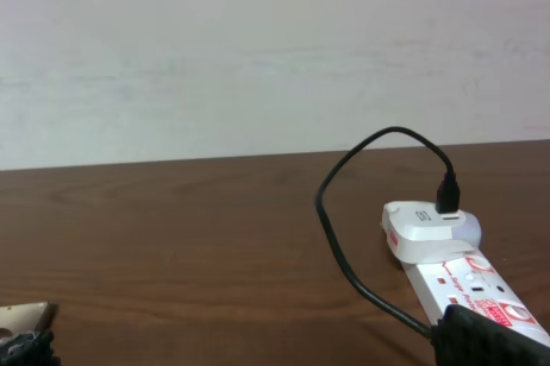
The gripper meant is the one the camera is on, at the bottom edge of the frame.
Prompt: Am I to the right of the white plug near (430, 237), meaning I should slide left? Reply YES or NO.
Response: NO

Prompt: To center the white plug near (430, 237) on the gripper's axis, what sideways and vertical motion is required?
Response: right: 16 cm and down: 8 cm

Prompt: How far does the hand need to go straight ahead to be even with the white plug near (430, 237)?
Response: around 20 cm

